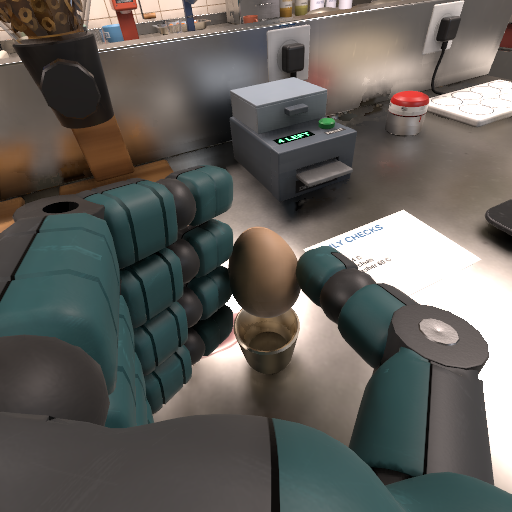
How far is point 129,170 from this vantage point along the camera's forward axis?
0.48 meters

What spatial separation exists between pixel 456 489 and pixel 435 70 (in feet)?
2.81

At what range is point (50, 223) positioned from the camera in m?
0.08

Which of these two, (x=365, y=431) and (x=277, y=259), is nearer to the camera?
(x=365, y=431)

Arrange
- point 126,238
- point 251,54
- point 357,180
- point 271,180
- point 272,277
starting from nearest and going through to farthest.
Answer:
point 126,238 < point 272,277 < point 271,180 < point 357,180 < point 251,54

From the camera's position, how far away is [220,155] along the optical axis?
1.773 feet

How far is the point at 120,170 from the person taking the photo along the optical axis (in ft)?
1.56

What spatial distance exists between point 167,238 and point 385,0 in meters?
0.84

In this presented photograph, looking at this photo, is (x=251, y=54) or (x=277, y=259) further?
(x=251, y=54)

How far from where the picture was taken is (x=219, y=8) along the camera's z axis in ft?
6.53

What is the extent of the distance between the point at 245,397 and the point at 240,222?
0.22 m

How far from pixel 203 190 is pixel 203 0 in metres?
2.42

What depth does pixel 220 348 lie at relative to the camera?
0.26 meters

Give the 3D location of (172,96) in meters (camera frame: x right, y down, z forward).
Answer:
(-0.134, -0.256, 0.491)

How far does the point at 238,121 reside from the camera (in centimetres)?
46.0

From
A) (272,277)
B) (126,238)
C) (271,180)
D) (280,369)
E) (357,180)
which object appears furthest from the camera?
(357,180)

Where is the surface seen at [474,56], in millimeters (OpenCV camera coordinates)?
(517, -472, 724)

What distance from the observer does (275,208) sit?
1.339 feet

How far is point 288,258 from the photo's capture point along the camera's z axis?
164 millimetres

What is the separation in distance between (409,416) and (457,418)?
0.01m

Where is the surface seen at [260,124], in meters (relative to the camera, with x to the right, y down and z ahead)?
(0.006, -0.175, 0.408)

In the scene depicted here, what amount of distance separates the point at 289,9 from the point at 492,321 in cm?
239.6

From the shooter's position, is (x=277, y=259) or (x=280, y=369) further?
(x=280, y=369)
